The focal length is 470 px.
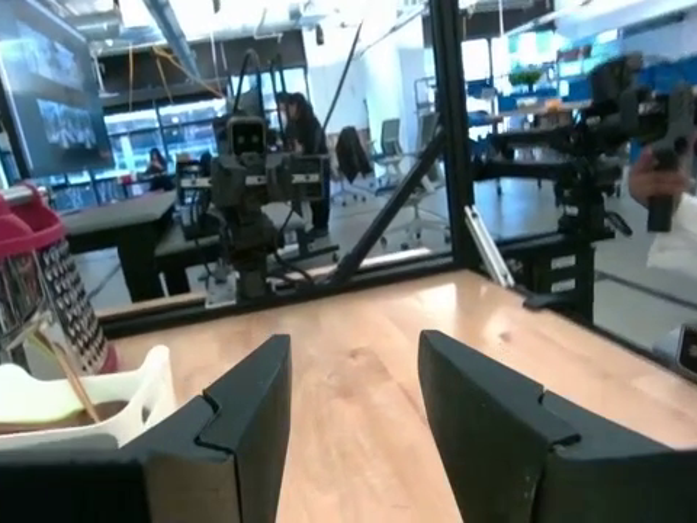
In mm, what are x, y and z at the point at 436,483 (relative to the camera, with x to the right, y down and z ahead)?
(63, 162, 346)

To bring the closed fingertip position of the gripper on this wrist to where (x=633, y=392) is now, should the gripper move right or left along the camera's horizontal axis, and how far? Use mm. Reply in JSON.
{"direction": "right", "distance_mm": 245}

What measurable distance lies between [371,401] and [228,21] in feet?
16.449

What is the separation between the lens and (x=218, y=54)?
4685 mm

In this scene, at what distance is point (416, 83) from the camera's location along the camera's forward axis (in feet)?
15.320

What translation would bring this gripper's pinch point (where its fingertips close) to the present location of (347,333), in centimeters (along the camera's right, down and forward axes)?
(-0.3, 7.4, 50.8)

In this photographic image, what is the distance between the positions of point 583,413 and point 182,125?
4.959m

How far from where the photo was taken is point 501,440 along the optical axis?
72 mm

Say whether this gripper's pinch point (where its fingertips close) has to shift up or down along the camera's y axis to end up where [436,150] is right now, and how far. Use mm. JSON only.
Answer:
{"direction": "up", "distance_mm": 194}

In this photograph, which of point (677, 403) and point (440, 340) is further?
point (677, 403)

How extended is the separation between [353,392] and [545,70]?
15.864ft

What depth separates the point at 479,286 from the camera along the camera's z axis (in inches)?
28.21

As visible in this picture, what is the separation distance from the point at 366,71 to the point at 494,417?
4.987m

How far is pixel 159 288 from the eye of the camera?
1025 millimetres

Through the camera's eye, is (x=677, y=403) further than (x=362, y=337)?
No

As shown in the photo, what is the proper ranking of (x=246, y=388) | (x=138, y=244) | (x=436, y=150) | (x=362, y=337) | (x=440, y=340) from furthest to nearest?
(x=138, y=244) > (x=436, y=150) > (x=362, y=337) > (x=440, y=340) > (x=246, y=388)

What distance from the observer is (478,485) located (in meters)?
0.080

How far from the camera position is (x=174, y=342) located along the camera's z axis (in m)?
0.661

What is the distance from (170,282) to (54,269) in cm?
56.1

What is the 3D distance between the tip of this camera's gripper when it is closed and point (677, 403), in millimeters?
410

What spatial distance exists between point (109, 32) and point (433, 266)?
4.834 metres

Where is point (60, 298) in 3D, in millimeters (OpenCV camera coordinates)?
(-323, 42, 498)

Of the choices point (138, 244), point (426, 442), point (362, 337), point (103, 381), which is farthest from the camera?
point (138, 244)

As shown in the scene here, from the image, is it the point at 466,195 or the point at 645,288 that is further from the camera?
the point at 645,288

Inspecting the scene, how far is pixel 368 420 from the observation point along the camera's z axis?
1.404ft

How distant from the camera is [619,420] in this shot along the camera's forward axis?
391 millimetres

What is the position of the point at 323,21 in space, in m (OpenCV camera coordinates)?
(-0.265, -2.419, 4.734)
